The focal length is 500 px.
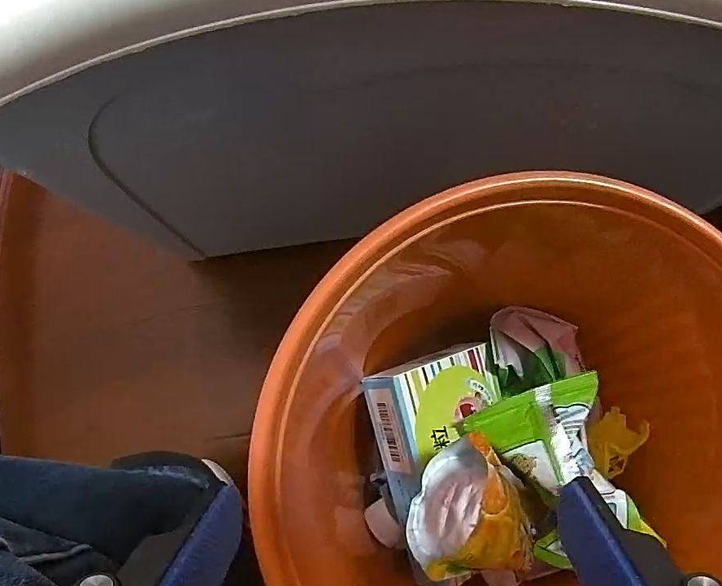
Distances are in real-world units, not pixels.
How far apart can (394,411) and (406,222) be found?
124 mm

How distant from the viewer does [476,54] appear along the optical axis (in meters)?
0.174

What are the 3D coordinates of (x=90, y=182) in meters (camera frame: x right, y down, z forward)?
(-0.152, -0.066, 0.249)

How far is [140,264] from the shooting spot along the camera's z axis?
488mm

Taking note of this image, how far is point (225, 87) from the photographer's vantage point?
18.7 cm

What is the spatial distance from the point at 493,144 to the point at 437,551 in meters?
0.215

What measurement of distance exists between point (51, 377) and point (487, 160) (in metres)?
0.478

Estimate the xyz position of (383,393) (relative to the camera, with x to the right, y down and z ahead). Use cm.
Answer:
(1.2, 5.4, 26.7)

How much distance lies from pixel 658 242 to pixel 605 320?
103 mm

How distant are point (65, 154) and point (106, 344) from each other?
308 mm

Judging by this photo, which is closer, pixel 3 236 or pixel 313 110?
pixel 313 110

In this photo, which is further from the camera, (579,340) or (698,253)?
(579,340)

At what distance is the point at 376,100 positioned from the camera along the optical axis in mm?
213

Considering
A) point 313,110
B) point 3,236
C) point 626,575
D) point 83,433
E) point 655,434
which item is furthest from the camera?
point 3,236

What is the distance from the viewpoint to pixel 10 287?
1.621 feet

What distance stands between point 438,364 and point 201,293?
284 mm

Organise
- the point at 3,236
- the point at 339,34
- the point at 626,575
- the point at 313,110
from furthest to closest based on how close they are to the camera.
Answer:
the point at 3,236
the point at 313,110
the point at 339,34
the point at 626,575

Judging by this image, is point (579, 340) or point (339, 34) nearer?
point (339, 34)

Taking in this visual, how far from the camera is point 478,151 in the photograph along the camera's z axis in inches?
10.87

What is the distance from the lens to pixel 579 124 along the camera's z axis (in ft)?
0.794

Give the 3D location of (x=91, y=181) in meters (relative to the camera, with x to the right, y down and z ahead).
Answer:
(-0.150, -0.066, 0.247)

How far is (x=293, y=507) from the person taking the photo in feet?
0.573

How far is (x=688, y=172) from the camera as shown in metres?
0.312
